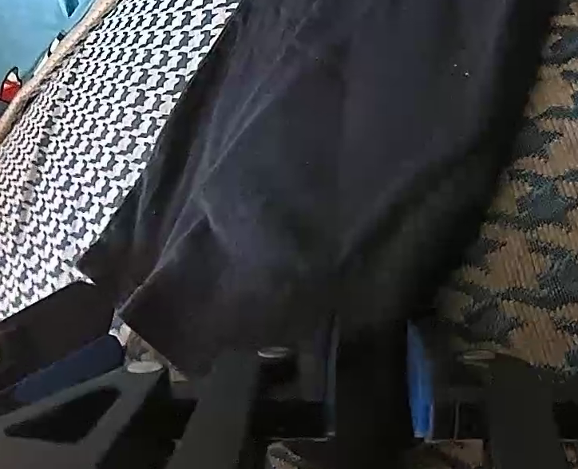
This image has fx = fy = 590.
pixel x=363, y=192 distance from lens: 17.6cm
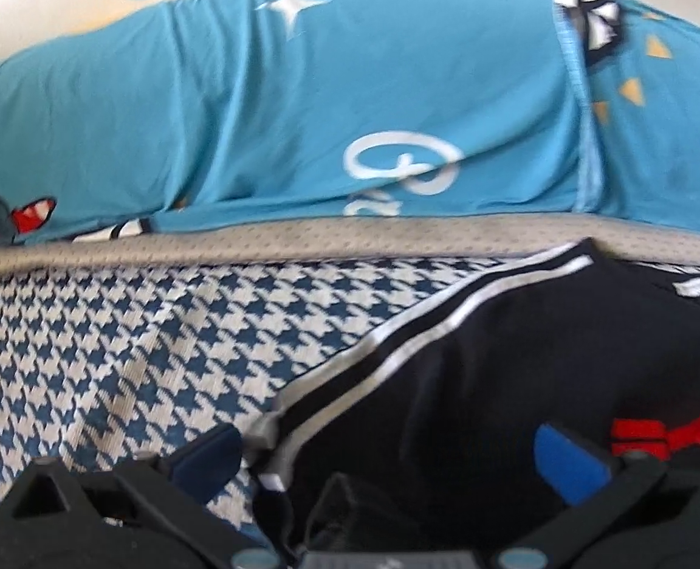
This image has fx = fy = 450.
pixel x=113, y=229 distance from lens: 31.1cm
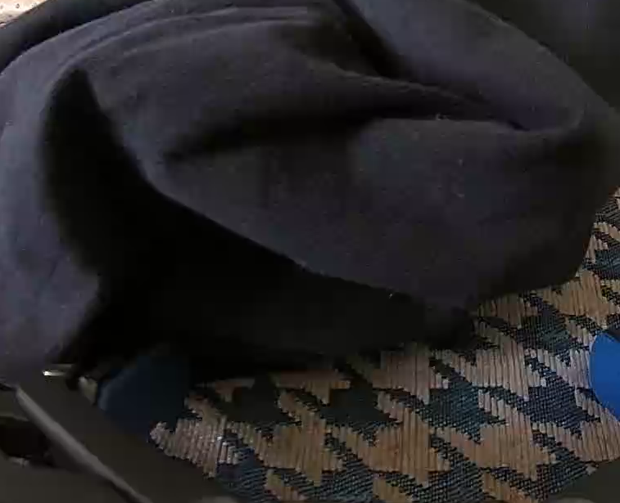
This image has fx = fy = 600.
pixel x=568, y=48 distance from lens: 12.7cm
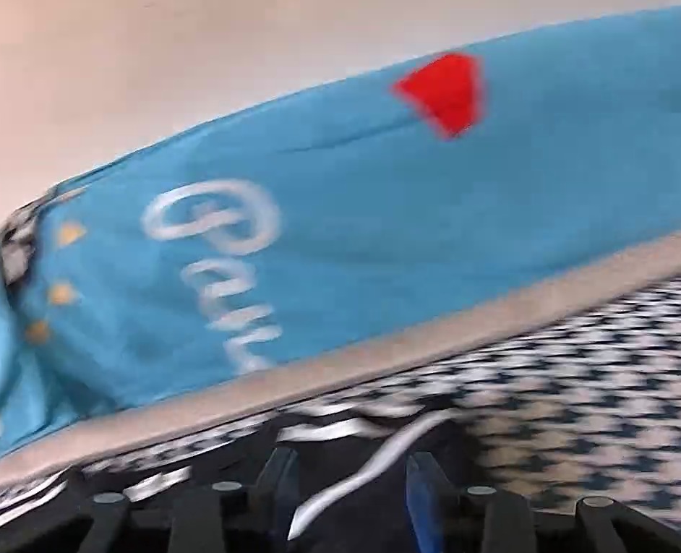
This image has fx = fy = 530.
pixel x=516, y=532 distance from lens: 7.4cm
